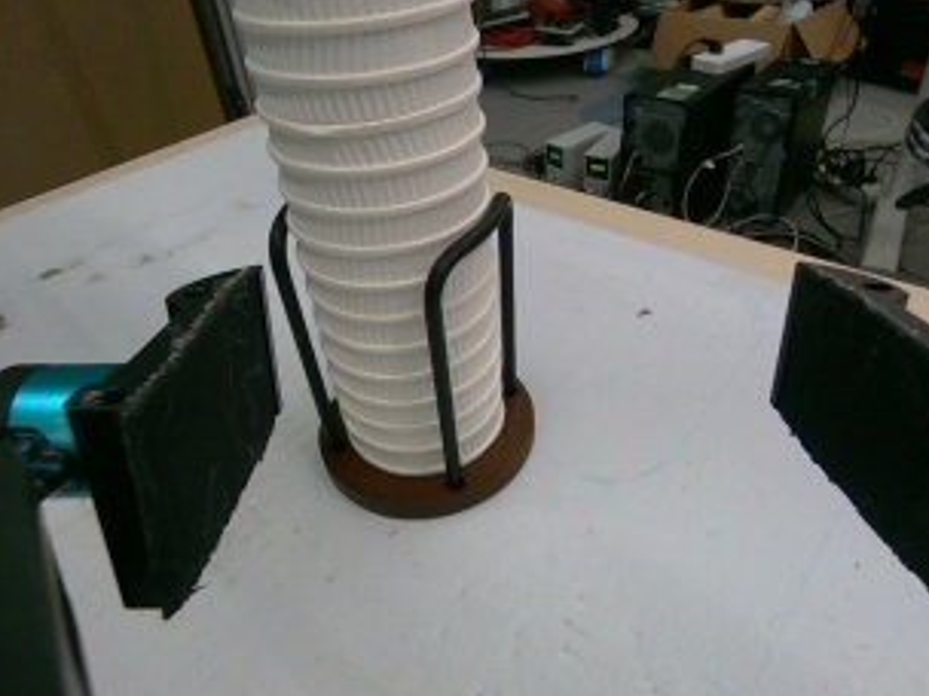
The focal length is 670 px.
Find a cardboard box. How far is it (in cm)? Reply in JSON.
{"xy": [722, 13], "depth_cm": 260.4}
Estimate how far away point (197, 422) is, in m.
0.082
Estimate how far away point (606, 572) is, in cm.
26.6
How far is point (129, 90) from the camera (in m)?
1.799
